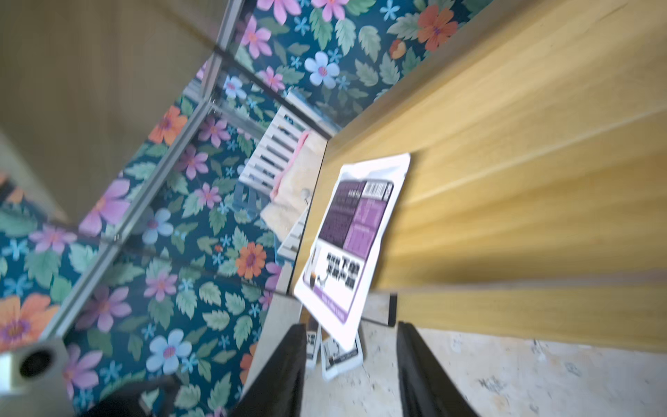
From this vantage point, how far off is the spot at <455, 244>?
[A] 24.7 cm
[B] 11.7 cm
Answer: B
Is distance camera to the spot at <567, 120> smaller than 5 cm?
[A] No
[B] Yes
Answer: A
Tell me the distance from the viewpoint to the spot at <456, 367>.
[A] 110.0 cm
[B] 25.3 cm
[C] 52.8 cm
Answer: B
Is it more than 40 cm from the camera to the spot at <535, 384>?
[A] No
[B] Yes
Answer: A
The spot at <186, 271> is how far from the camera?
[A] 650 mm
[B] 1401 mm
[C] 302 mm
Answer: A
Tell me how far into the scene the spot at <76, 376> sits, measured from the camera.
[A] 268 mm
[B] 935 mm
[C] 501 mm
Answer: C
